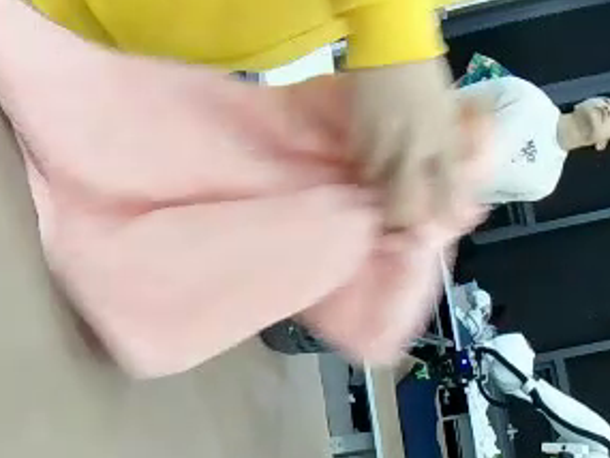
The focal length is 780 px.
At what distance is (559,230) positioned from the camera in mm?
4054

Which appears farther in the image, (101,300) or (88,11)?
(88,11)

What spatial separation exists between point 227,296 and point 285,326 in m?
0.399

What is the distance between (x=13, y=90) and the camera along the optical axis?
61.5cm

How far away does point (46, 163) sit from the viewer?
0.634 meters

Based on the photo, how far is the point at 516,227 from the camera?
4140mm

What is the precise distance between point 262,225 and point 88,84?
7.98 inches

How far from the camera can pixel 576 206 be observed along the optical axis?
13.274 feet

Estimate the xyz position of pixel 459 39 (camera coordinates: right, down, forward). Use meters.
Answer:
(0.901, -1.133, 4.469)

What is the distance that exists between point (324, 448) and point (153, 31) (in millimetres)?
706

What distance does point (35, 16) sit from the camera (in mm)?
673

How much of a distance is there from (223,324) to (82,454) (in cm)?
16.5

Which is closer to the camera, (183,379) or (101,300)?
(101,300)

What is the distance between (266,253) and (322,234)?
0.170ft

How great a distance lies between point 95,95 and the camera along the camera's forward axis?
0.674 metres

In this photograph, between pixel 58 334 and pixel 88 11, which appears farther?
pixel 88 11

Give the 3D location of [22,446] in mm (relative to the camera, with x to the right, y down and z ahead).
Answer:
(-209, 156, 531)

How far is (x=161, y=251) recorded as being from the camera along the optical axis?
2.157 feet

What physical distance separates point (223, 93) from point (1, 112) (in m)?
0.207

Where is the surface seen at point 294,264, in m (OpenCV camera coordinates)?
(-0.009, 0.030, 0.677)

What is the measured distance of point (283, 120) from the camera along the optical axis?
0.714 metres
